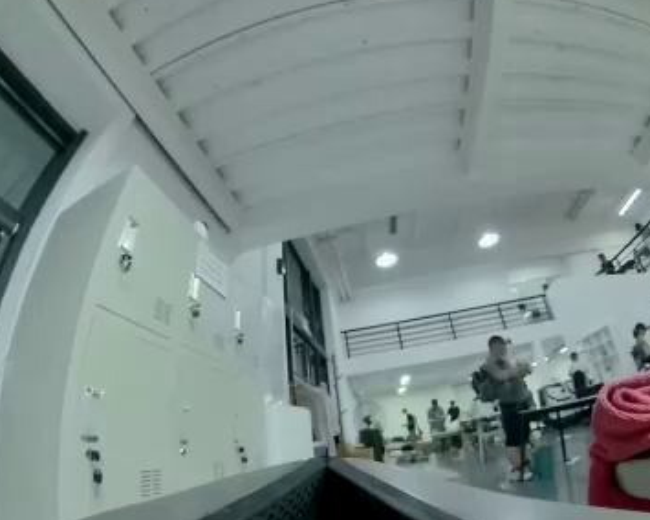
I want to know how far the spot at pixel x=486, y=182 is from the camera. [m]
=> 1.92 meters.
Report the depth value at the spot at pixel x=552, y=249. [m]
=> 5.11 meters.
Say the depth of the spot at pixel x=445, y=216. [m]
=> 4.57 meters.
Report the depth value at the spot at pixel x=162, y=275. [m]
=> 0.77 meters.
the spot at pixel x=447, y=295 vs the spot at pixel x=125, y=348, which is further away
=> The spot at pixel x=447, y=295.
